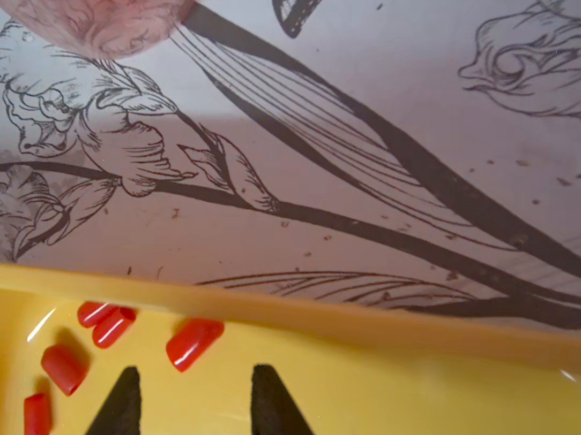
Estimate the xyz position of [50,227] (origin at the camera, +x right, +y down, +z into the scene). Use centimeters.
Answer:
(-10.9, 0.5, 14.4)

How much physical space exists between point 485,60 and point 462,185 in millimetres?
42

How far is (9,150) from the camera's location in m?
0.14

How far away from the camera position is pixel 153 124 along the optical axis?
0.14 meters

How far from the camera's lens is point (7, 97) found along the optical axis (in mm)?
144

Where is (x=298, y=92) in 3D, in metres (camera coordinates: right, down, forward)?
(0.002, -0.046, 0.145)

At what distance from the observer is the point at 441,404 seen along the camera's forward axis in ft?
0.46

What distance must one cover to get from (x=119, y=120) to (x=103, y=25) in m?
0.04

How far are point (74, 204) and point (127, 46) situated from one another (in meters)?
0.07

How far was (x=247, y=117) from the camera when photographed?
14.5cm

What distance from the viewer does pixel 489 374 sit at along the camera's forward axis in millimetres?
141

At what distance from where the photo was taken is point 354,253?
0.14 metres

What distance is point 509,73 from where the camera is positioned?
0.15 metres

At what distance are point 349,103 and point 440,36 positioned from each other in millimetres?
38

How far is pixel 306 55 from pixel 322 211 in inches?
2.27

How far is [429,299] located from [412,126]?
58 mm

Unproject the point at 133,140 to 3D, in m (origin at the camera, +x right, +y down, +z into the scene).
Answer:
(-0.068, -0.031, 0.145)

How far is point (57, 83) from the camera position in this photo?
144 mm
